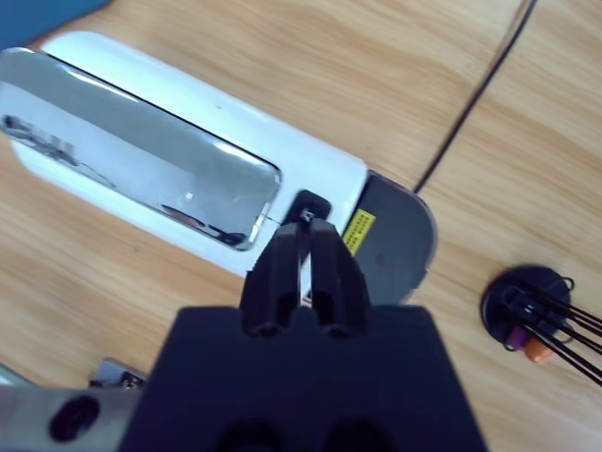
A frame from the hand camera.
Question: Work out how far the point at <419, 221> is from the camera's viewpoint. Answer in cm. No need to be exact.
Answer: 20 cm

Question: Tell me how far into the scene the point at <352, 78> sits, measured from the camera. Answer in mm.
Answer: 348 mm

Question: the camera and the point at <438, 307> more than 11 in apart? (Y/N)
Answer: Y

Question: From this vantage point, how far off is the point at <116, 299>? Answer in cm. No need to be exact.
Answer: 41 cm

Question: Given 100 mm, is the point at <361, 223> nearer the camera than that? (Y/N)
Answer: N

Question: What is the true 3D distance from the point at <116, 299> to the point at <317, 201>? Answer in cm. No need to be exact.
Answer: 39 cm

